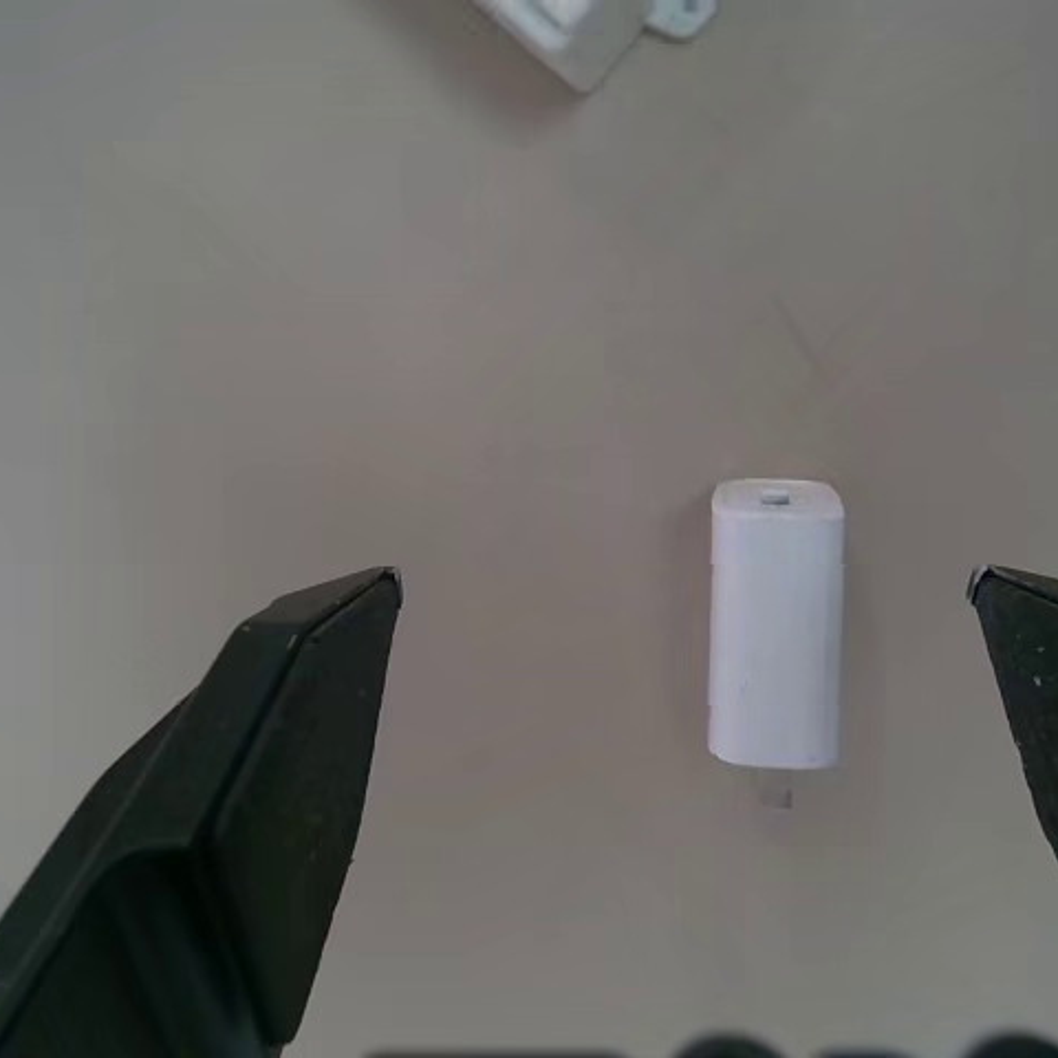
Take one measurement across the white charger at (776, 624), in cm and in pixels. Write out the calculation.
Physical size ≈ 2.2 cm
Endpoints: (711, 623), (841, 626)
Apparent size = √((841 - 711)² + (626 - 623)²) = 130 px
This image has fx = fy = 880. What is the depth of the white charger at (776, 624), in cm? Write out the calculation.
Depth = focal length × physical size / apparent size = 880 × 2.2 / 130 = 14.9 cm
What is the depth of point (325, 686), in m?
0.077
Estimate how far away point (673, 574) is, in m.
0.174
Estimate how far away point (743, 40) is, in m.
0.149
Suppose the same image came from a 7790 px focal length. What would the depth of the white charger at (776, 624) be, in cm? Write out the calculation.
Depth = focal length × physical size / apparent size = 7790 × 2.2 / 130 = 131.8 cm
